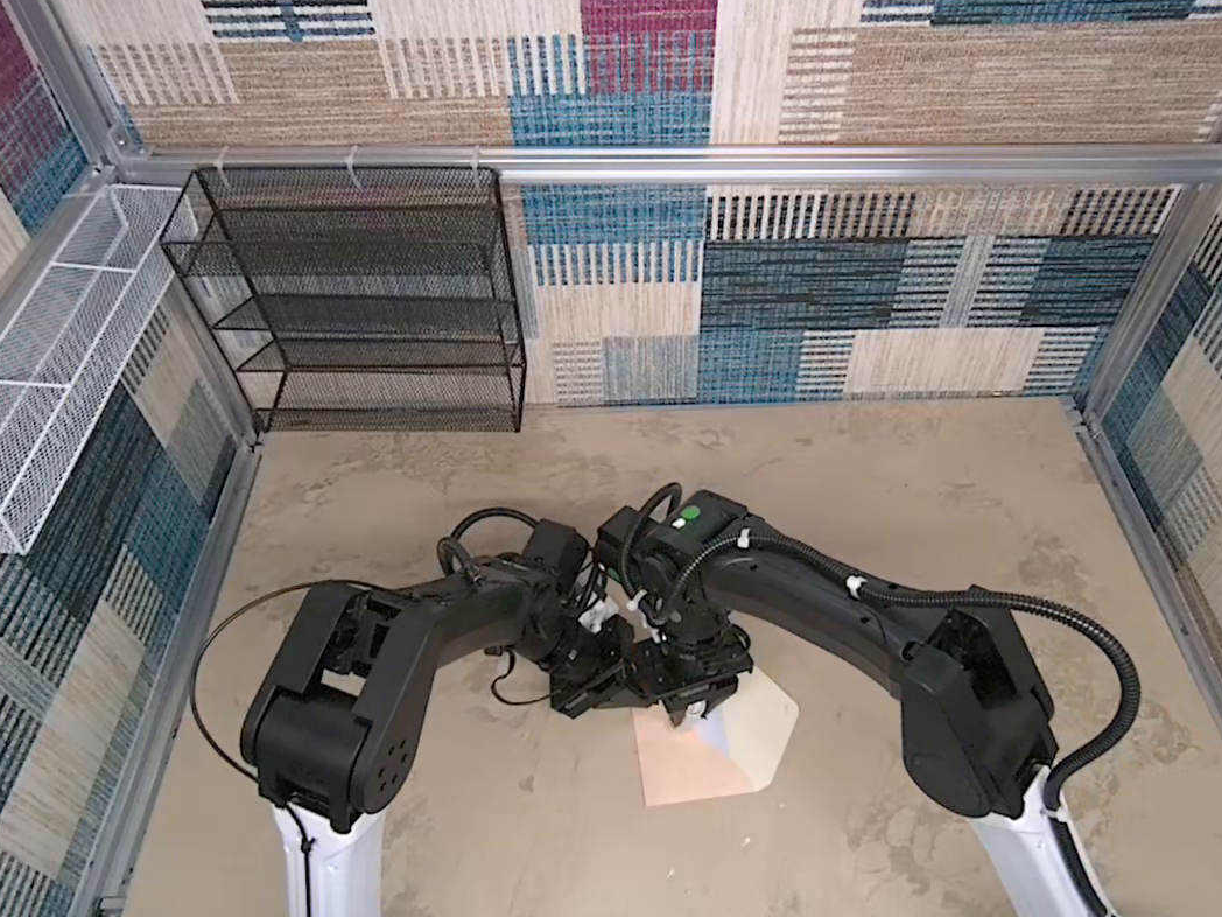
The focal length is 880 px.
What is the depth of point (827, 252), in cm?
108.2
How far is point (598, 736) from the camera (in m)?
0.94
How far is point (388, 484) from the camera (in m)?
1.16
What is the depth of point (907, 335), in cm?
118.9
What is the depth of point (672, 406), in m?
1.26
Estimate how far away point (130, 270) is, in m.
0.83
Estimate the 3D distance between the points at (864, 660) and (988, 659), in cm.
8.5
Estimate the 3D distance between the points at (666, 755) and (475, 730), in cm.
20.6
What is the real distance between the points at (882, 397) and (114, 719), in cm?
103.7
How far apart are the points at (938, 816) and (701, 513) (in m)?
0.43
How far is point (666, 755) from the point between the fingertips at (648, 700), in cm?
6.2
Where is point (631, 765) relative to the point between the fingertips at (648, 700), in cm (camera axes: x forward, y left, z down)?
-3.4, 1.8, 6.0
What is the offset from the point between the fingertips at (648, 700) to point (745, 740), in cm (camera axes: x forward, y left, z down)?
-2.2, -10.1, 3.6
